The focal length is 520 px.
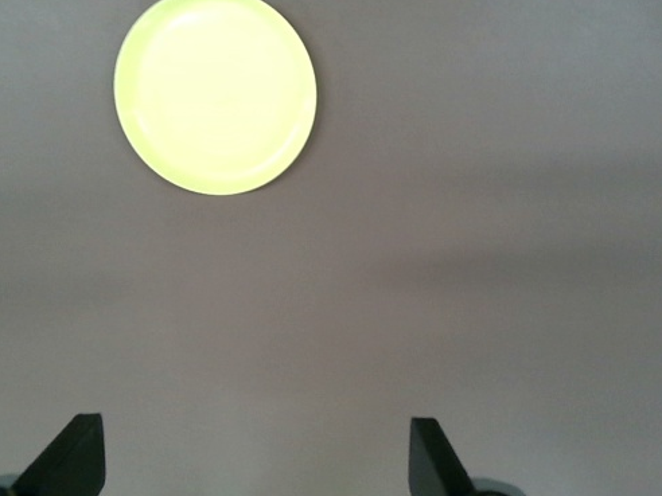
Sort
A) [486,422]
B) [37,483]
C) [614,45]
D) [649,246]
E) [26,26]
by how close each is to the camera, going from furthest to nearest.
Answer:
[486,422] > [649,246] > [614,45] > [26,26] > [37,483]

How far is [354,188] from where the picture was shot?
1.718 ft

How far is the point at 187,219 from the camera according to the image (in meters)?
0.525

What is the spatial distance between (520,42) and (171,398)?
522 mm

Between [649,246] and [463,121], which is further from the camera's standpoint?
[649,246]

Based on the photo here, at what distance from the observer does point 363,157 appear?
51.4cm

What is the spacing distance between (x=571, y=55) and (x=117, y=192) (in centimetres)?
45.5

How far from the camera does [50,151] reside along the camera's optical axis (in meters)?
0.494

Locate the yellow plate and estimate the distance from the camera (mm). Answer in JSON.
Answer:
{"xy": [214, 90], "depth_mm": 481}

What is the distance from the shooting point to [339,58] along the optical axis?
48.2 centimetres

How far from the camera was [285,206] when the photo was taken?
0.526m

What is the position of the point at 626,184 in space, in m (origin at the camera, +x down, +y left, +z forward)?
(-0.063, -0.294, 0.536)

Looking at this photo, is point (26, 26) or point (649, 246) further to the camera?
point (649, 246)

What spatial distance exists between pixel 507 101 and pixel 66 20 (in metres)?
0.419

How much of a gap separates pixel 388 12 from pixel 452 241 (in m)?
0.232

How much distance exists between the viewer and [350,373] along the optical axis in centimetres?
59.3

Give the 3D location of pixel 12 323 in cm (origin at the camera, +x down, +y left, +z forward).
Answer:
(8.4, 35.3, 55.3)

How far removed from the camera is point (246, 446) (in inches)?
24.45
